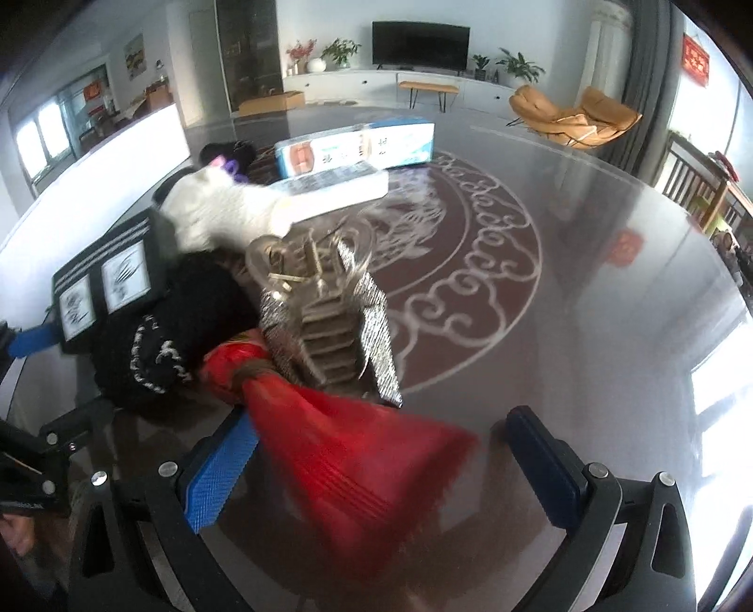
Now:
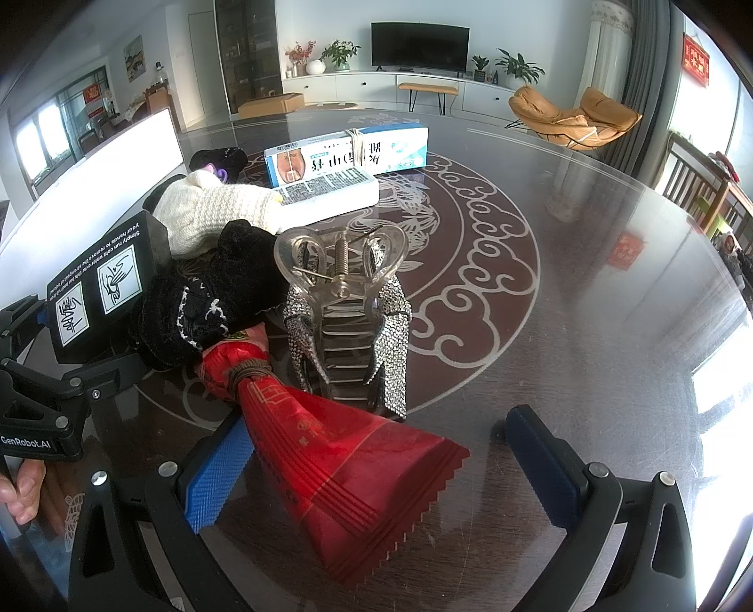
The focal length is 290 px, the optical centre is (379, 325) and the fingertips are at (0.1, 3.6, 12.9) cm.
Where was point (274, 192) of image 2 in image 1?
[282, 187]
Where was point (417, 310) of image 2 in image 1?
[426, 292]
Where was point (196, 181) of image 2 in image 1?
[204, 176]
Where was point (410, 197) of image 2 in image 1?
[416, 190]
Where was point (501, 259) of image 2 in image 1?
[504, 247]
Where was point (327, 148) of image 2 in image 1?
[337, 142]
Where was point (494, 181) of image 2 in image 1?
[496, 175]
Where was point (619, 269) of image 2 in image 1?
[618, 265]
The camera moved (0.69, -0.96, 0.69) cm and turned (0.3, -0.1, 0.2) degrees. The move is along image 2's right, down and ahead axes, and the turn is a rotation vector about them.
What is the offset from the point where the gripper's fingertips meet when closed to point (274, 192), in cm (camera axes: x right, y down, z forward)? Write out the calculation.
Match in image 1: (282, 187)
Lens distortion: too large to triangulate
Estimated depth ≈ 16.6 cm
Right of the camera ≈ -6.8 cm
Down from the camera ≈ -8.7 cm
From the fingertips = (right, down, depth) - fingertips = (-6.8, -8.7, 16.6) - (0.1, 3.6, 12.9) = (-6.9, -12.3, 3.7) cm
Between the fingers? no
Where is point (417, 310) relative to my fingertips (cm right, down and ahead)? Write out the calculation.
Match in image 1: (426, 292)
Lens distortion: small
Without the rotation = (426, 292) rotated by (-0.3, 0.1, -0.2) degrees = (426, 293)
Disparity in y = 293 - 310 = -17 px
Pixels from centre = 293 - 325 = -32 px
Depth = (focal length · move down - pixels from centre · move ahead) / disparity = (290 · (-0.96) - (-32) · 0.69) / (-17) = (-278.4 - (-22.08)) / (-17) = -256.32 / (-17) = 15.1 cm
Right of the camera = (x - centre x) · depth / focal length = (417 - 379) · 15.1 / 290 = 2.0 cm
Down from the camera = (y - centre y) · depth / focal length = (310 - 325) · 15.1 / 290 = -0.8 cm
From the fingertips = (right, down, depth) - fingertips = (2.0, -0.8, 15.1) - (0.1, 3.6, 12.9) = (1.9, -4.4, 2.2) cm
Between the fingers? no
